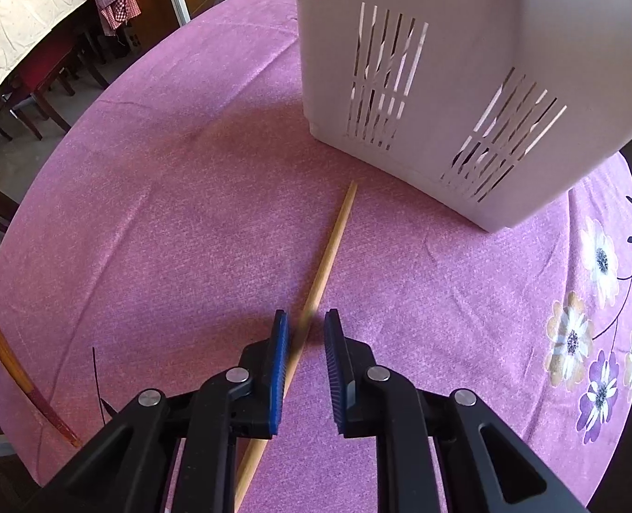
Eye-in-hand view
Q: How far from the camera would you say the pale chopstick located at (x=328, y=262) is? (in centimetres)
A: Around 13.6 centimetres.
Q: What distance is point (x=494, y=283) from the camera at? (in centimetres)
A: Close to 13.6 centimetres.
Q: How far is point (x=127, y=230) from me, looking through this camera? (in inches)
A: It's 5.6 inches away.
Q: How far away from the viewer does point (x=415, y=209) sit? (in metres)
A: The camera is 0.147 metres from point (x=415, y=209).
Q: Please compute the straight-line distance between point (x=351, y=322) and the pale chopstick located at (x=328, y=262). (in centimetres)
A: 3.0 centimetres or so.
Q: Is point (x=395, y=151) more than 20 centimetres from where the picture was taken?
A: No
